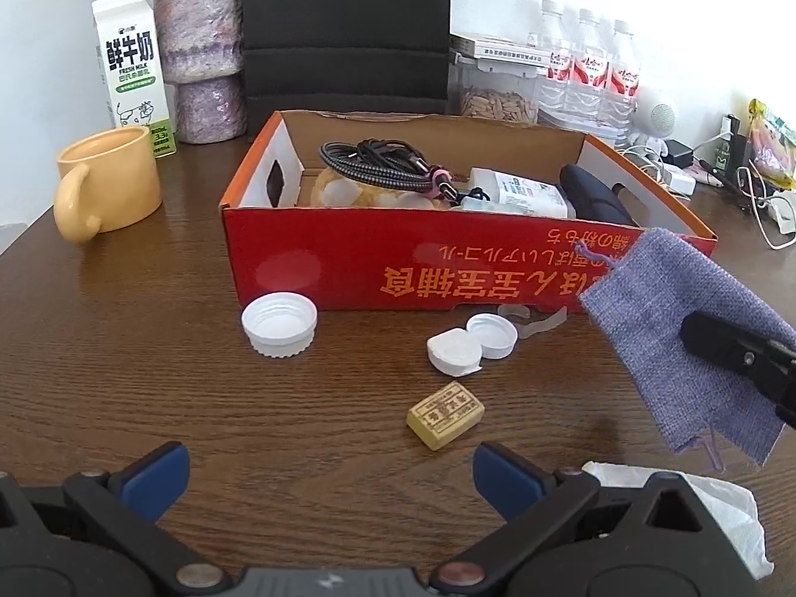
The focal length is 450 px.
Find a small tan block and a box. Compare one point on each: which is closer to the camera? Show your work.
Small tan block: pixel (444, 414), depth ≈ 19.6 cm
Box: pixel (364, 270), depth ≈ 24.8 cm
Comparison: 19.6 < 24.8
Closer to the camera: small tan block
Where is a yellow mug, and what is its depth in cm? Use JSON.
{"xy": [107, 190], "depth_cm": 34.2}
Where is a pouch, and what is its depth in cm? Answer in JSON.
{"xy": [676, 335], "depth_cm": 14.8}
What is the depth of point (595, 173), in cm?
37.2
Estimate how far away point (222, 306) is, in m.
0.278
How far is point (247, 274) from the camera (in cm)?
25.3
